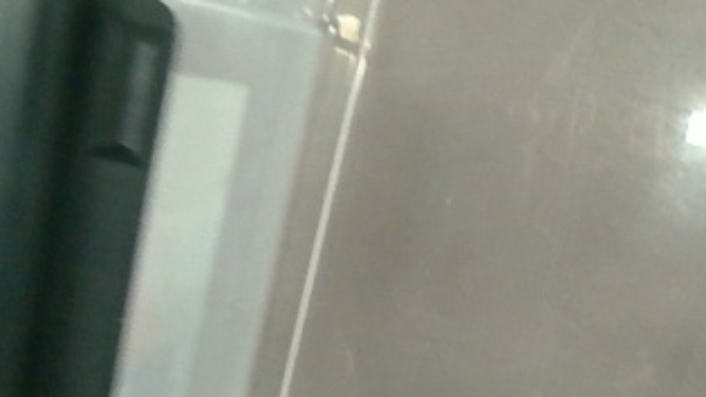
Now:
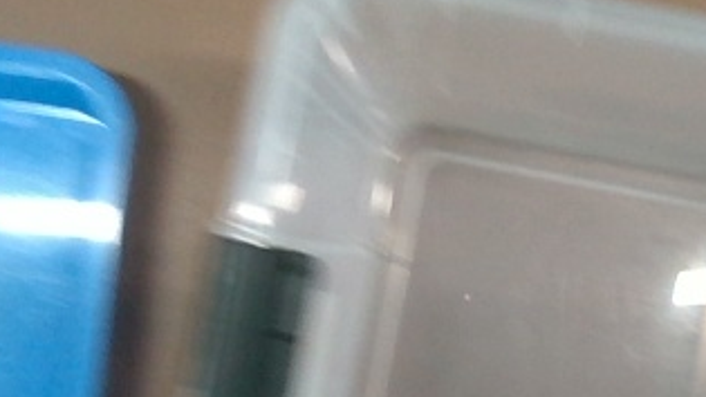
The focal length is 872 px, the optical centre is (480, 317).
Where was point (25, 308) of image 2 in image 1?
out of view
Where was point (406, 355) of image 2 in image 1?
[359, 184]
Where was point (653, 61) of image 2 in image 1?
out of view
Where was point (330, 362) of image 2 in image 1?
[240, 186]
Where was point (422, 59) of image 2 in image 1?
out of view
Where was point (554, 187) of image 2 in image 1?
out of view
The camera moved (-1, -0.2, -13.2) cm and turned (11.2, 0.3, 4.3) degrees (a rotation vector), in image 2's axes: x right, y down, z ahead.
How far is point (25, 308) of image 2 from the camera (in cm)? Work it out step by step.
In image 1: out of view, so can't triangulate
Estimated depth ≈ 45.9 cm
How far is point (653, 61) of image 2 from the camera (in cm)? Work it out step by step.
In image 1: out of view, so can't triangulate
Estimated depth ≈ 30.4 cm
